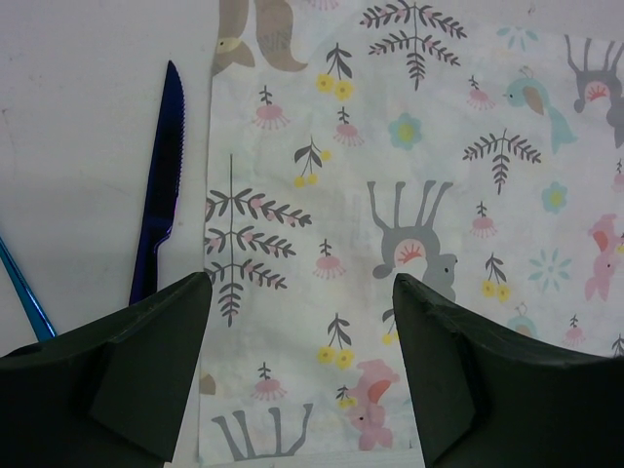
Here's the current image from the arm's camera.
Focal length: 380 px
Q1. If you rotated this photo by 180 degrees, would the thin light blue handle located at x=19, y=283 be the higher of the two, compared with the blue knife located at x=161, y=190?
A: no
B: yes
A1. B

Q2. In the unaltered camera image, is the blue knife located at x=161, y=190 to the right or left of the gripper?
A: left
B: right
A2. A

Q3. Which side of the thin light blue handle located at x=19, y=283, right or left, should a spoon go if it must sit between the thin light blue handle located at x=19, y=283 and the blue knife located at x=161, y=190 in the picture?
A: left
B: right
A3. B

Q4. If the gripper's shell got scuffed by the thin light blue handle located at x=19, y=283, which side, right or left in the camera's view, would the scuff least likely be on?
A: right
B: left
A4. A

